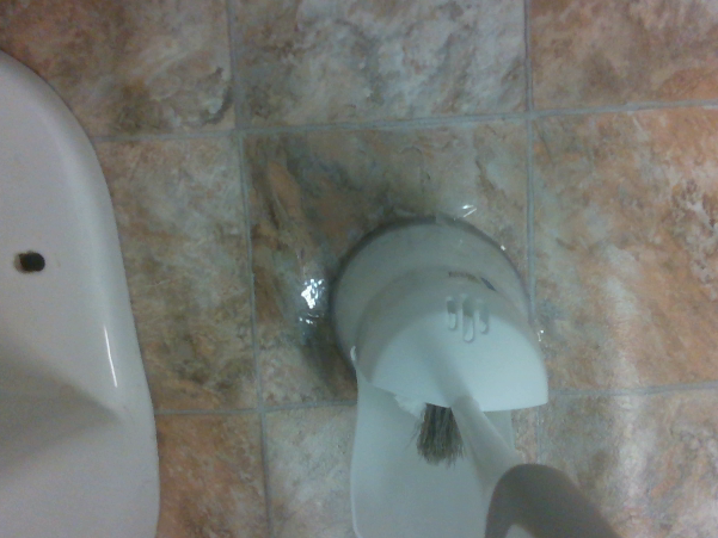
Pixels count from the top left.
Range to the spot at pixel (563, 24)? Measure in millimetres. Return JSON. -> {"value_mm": 445}
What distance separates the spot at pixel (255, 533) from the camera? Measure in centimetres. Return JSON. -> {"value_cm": 49.8}
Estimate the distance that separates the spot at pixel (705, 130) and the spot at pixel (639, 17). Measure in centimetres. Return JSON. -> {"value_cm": 8.1}
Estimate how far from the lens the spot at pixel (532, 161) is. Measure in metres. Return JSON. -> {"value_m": 0.457}
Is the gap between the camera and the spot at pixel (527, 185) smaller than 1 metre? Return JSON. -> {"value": true}
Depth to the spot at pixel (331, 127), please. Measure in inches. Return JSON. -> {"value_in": 17.9}
